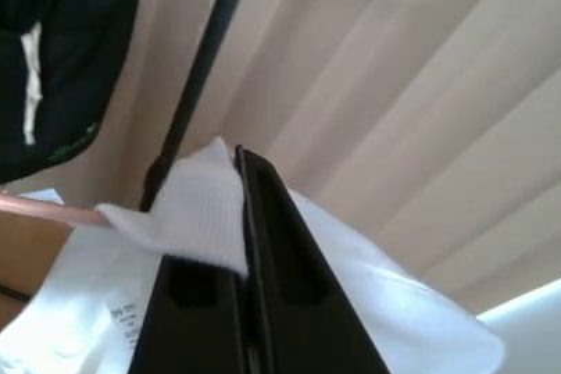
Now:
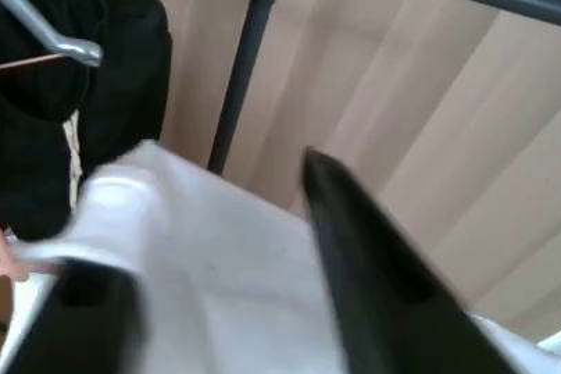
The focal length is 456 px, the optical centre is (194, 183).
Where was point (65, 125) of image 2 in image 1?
[25, 40]
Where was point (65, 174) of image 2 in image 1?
[21, 99]
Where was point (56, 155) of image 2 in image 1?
[11, 77]
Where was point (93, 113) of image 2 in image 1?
[57, 28]
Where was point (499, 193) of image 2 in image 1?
[461, 170]
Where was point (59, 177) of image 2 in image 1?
[12, 104]
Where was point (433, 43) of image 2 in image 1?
[424, 7]
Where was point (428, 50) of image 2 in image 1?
[417, 14]
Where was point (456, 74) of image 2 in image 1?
[440, 42]
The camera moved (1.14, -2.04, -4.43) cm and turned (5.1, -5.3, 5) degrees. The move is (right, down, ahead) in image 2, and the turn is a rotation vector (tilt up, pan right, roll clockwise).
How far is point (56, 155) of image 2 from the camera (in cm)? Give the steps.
Same point in image 1: (11, 77)
Lens distortion: small
Without the rotation = (11, 77) rotated by (-5.1, 5.3, -5) degrees = (54, 135)
Parallax in y = 135 - 155 = -20 px
Pixels from centre = 135 - 183 = -48 px
Depth = (focal length * move down - pixels from centre * move ahead) / parallax = (456 * (-2.04) - (-48) * (-4.43)) / (-20) = (-930.24 - 212.64) / (-20) = -1142.88 / (-20) = 57.1 cm
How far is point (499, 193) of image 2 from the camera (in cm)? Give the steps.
Same point in image 1: (461, 170)
Lens distortion: small
Without the rotation = (461, 170) rotated by (-5.1, 5.3, -5) degrees = (520, 184)
Parallax in x = 520 - 499 = 21 px
Pixels from centre = 520 - 194 = 326 px
Depth = (focal length * move right - pixels from centre * move ahead) / parallax = (456 * 1.14 - 326 * (-4.43)) / 21 = (519.84 - (-1444.18)) / 21 = 1964.02 / 21 = 93.5 cm
